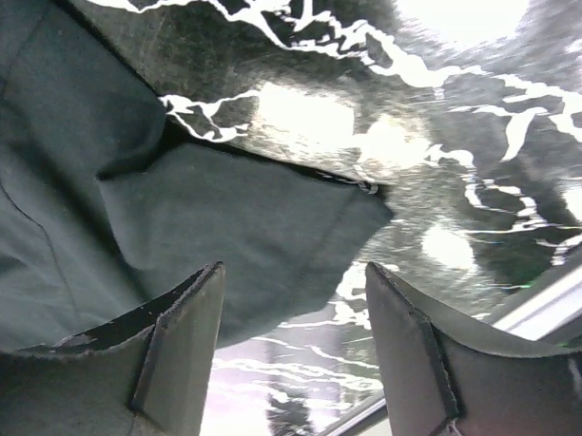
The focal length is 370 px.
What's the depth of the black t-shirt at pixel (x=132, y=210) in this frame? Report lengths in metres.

roughly 0.187 metres

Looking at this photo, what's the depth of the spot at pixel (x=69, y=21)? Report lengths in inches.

roughly 5.0 inches

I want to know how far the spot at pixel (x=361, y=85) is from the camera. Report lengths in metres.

roughly 0.137 metres

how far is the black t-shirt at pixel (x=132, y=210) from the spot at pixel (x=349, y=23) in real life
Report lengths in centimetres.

roughly 13.3 centimetres

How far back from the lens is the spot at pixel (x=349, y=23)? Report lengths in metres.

roughly 0.122 metres

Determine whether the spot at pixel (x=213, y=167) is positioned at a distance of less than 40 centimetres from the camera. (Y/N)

Y

